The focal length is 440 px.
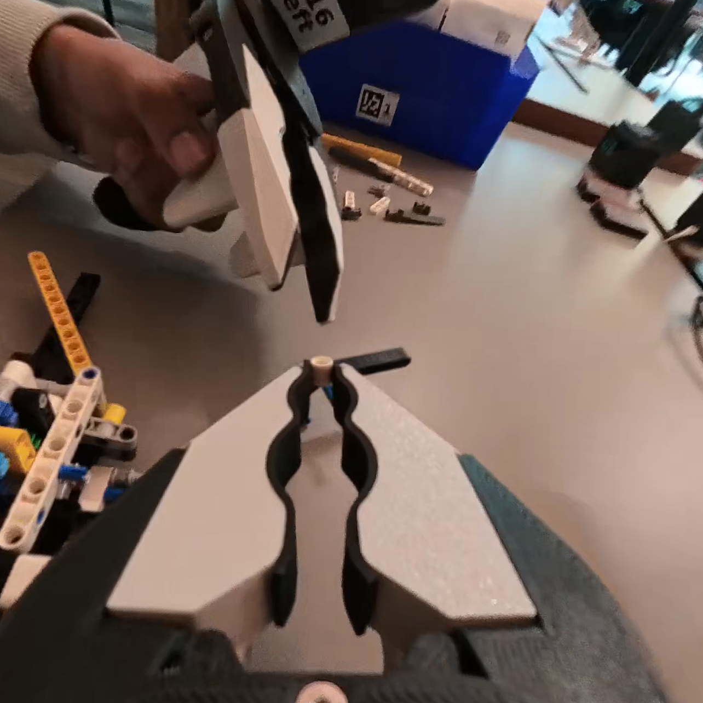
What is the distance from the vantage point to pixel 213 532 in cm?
7.1

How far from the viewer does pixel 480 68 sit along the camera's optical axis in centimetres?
46.5

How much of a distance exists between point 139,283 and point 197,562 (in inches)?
9.21

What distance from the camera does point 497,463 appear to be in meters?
0.244

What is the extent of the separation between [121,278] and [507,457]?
0.247 metres

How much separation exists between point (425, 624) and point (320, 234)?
17.2 cm

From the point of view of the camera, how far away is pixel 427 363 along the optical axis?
28.6cm

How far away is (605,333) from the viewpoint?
371mm

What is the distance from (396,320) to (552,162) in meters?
0.454

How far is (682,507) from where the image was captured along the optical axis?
0.259 metres

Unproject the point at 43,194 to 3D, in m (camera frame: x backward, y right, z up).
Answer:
(-0.296, -0.205, 0.101)

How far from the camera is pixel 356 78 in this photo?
19.17 inches

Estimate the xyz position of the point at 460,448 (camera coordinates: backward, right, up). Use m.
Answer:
(-0.244, 0.060, -0.056)

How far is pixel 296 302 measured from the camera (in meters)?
0.291

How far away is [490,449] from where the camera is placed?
249 mm

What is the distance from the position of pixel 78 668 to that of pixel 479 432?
233 millimetres

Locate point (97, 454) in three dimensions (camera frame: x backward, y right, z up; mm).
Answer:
(-166, -102, -42)
